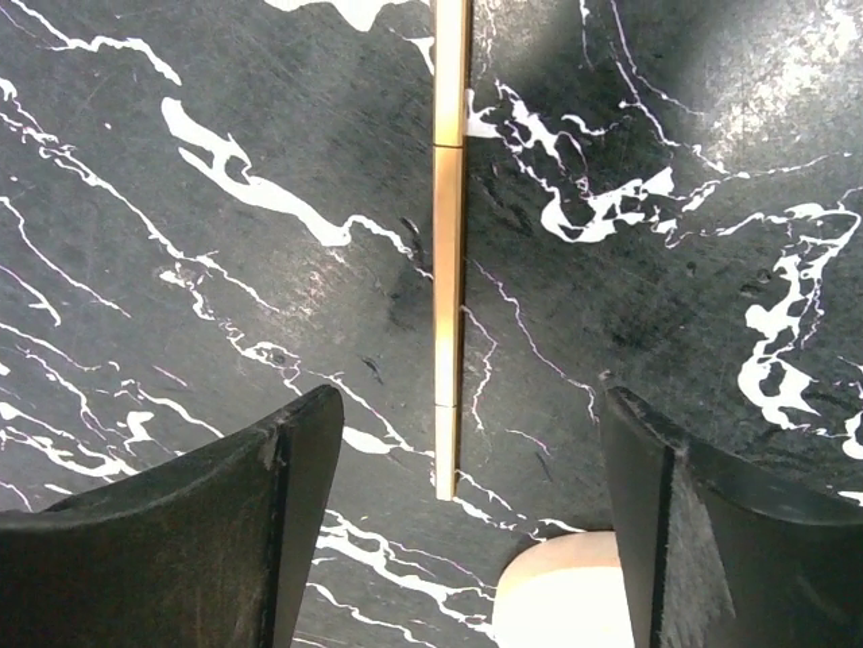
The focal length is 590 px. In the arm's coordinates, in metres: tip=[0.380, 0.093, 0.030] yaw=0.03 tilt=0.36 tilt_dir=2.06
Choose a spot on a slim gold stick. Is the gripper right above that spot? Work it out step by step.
Slim gold stick: at (448, 47)
Where the gripper would land: (480, 359)
Error right in the image ≈ -0.006 m
Error up in the image ≈ 0.079 m
Image right, in the arm's axes = (cos(yaw), sin(yaw)) = (cos(0.03), sin(0.03)) = (1.000, 0.030)
Image up, in the arm's axes = (-sin(yaw), cos(yaw)) = (-0.030, 1.000)
Move = error right * image right + error up * image up = -0.006 * (1.000, 0.030) + 0.079 * (-0.030, 1.000) = (-0.008, 0.079) m
Goal = tip + move = (0.380, 0.093) + (-0.008, 0.079) = (0.372, 0.172) m
Distance to move = sqrt((-0.008)^2 + 0.079^2) = 0.079 m
Lined up (within 0.02 m)? 0.079 >= 0.02, so no
